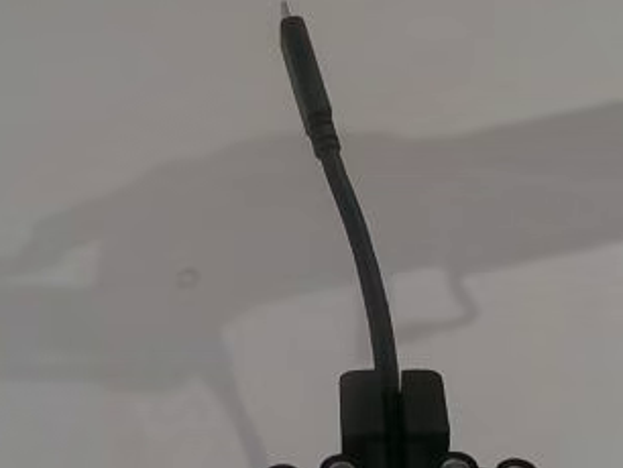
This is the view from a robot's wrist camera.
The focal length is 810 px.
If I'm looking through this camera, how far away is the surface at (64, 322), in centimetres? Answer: 28.8
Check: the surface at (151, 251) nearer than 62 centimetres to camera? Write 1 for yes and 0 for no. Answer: 1
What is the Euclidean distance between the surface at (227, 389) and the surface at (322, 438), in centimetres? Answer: 3.7
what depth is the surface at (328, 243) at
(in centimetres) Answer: 28.8
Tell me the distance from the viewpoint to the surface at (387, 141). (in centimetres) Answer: 31.5
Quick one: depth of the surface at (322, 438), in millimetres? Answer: 238
